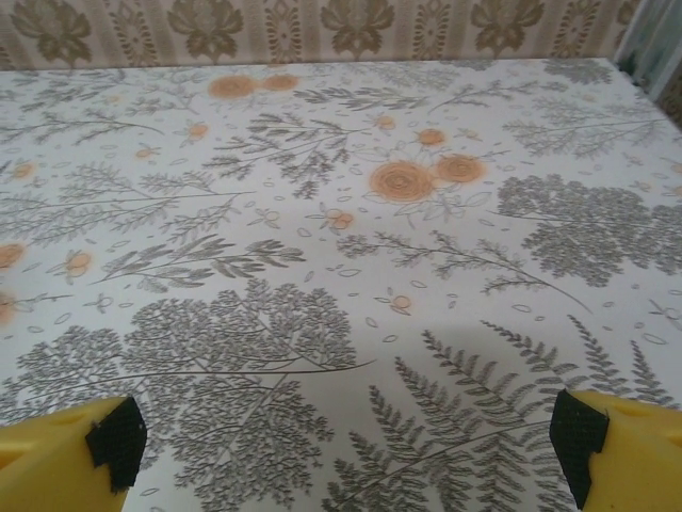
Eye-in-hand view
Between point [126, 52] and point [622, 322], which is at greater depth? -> Point [126, 52]
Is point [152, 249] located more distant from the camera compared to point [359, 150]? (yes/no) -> No
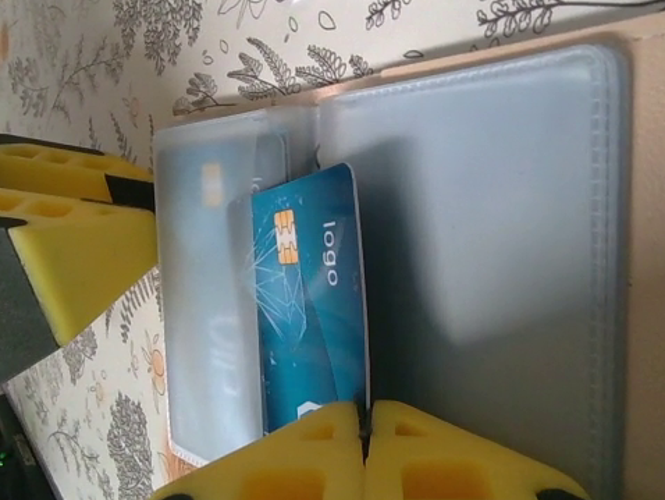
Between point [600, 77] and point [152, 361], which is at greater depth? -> Point [152, 361]
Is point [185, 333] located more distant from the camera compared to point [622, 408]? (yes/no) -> Yes
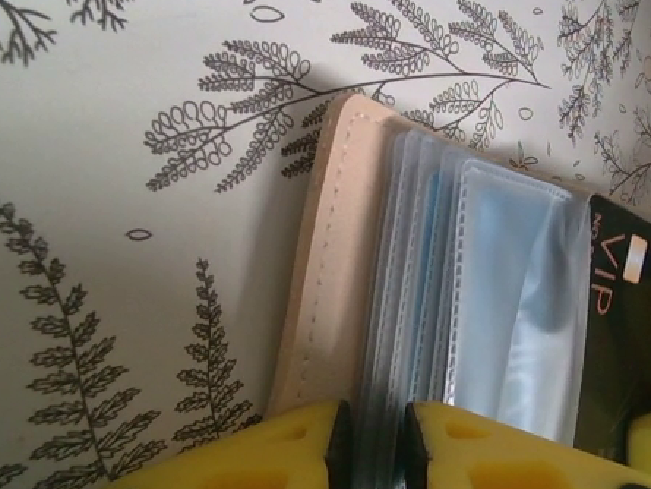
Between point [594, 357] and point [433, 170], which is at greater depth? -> Point [594, 357]
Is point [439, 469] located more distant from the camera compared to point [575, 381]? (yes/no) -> No
